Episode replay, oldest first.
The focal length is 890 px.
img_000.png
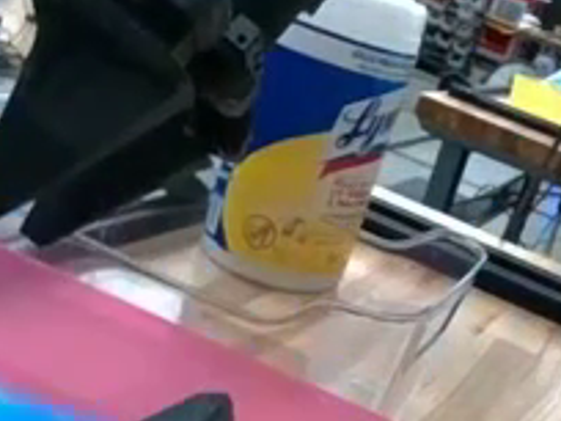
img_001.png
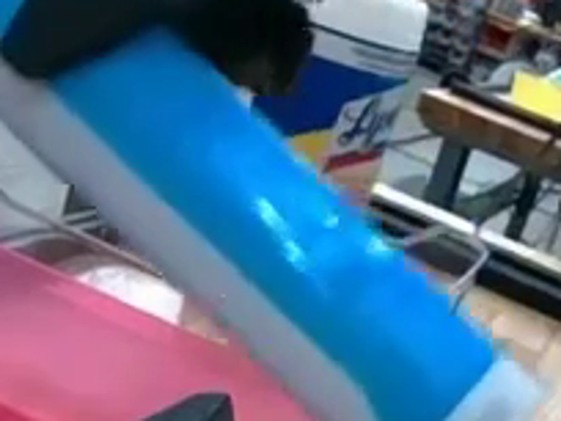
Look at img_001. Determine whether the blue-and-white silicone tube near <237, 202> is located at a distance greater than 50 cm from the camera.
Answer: no
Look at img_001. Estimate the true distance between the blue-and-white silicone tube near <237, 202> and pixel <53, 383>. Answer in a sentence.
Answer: They're about 23.1 cm apart.
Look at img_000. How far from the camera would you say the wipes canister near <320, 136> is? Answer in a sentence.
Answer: I'd estimate 63.5 cm.
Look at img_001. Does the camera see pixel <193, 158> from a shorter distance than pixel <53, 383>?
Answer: yes
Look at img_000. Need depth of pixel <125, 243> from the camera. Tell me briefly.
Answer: Roughly 66.7 cm from the viewpoint.
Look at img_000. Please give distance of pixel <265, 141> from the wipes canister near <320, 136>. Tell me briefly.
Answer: Around 3.8 cm, point to point.
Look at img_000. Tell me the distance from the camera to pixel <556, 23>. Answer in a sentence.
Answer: I'd estimate 444.1 cm.
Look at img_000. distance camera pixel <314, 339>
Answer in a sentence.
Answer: Its depth is about 60.2 cm.
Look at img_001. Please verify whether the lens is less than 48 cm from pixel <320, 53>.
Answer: no
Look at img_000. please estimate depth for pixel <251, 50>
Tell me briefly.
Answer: 33.7 cm or so.
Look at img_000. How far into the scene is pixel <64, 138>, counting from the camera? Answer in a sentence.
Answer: The depth is 30.6 cm.
